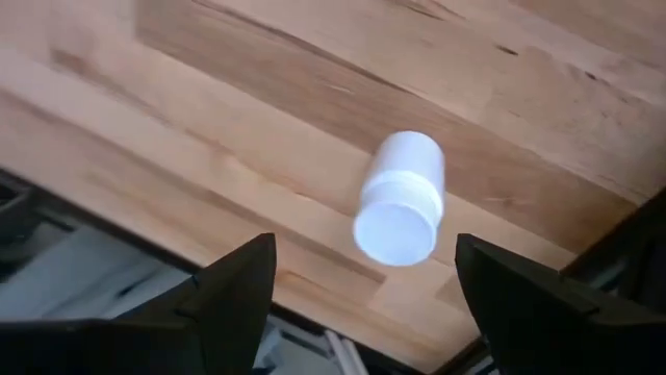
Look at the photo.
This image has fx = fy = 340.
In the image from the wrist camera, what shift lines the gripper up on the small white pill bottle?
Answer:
To point right at the small white pill bottle, I need to shift 1.5 cm right and 0.4 cm up.
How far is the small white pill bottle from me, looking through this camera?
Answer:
The distance from the camera to the small white pill bottle comes out to 13.7 cm.
